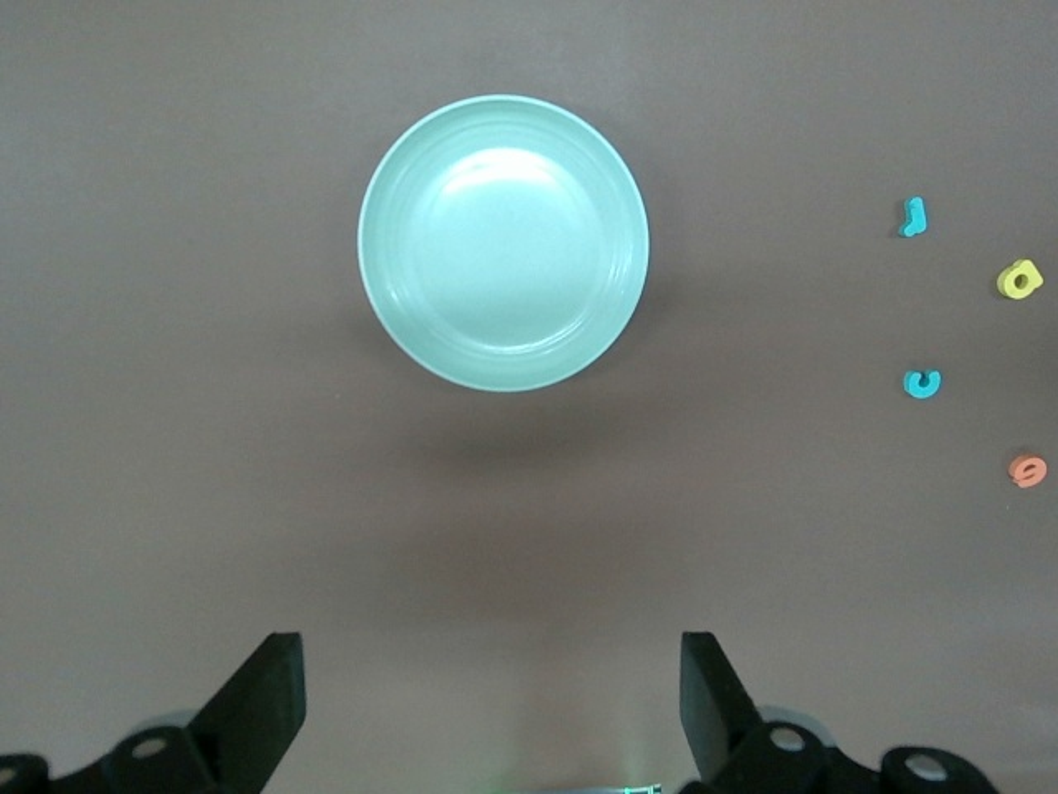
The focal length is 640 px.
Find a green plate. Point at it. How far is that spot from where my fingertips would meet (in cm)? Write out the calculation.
Where the fingertips would meet: at (494, 646), depth ≈ 16.4 cm
Green plate: at (505, 242), depth ≈ 45.1 cm
Ahead = object depth − fingertip depth = 45.1 − 16.4 = 28.7 cm
Right of the fingertips ≈ -1.0 cm
Down from the fingertips ≈ -17.6 cm
Straight-line distance = √(ahead² + right² + down²) = √(28.7² + (-1.0)² + (-17.6)²) = 33.7 cm
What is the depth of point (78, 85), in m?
0.417
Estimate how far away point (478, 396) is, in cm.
49.2
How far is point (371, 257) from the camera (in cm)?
43.8
